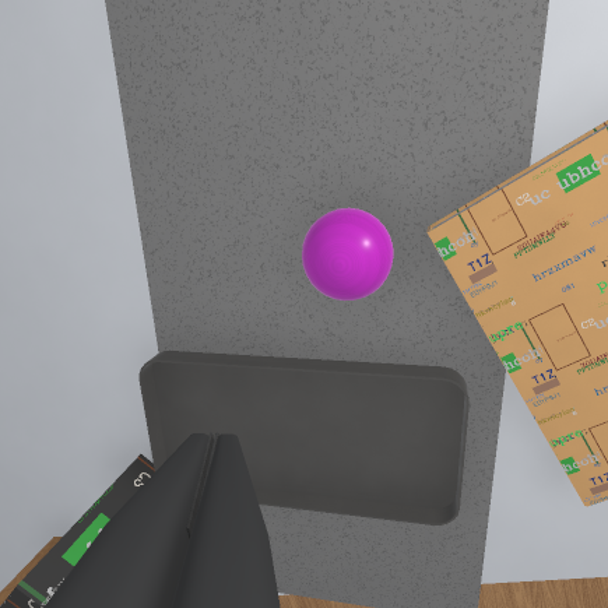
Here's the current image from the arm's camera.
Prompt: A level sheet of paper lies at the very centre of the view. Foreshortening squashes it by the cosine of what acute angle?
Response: about 22°

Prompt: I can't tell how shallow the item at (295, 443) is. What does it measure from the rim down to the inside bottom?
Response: about 1.7 centimeters

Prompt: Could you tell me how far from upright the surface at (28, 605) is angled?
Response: about 89°

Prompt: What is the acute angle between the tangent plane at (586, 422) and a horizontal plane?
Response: about 0°

